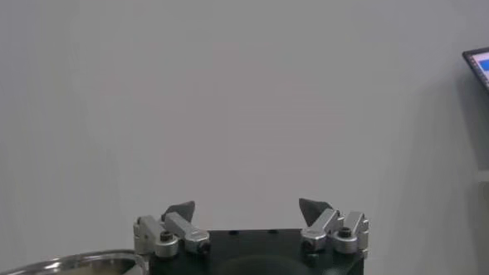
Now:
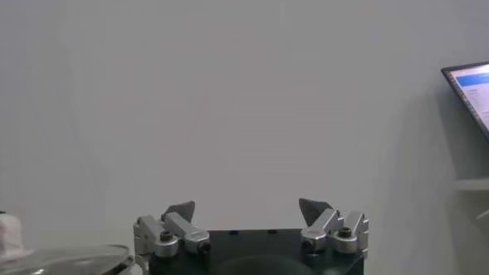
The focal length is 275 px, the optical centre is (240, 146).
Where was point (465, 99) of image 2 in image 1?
[488, 84]
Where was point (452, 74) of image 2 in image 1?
[475, 58]
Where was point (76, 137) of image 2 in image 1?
[87, 134]
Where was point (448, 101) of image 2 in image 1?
[470, 87]
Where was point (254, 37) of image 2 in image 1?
[261, 27]
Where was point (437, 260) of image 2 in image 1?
[455, 254]
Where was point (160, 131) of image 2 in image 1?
[168, 126]
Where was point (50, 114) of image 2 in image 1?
[60, 112]
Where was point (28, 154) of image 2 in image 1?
[42, 152]
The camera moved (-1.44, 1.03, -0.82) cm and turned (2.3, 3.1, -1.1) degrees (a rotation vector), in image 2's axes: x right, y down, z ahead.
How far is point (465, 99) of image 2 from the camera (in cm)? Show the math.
Same point in image 1: (488, 84)
Lens distortion: small
With the camera's turn undone = (488, 84) rotated by (-2.3, -3.1, 1.1) degrees = (461, 102)
Shift in x = 461 - 465 = -4 px, too small to triangulate
Depth ≈ 59.5 cm
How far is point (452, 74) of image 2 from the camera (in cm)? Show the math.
Same point in image 1: (475, 58)
Lens distortion: small
With the camera's turn undone = (475, 58) rotated by (-2.3, -3.1, 1.1) degrees = (449, 78)
Shift in y = 78 - 74 = 4 px, too small to triangulate
Depth ≈ 61.8 cm
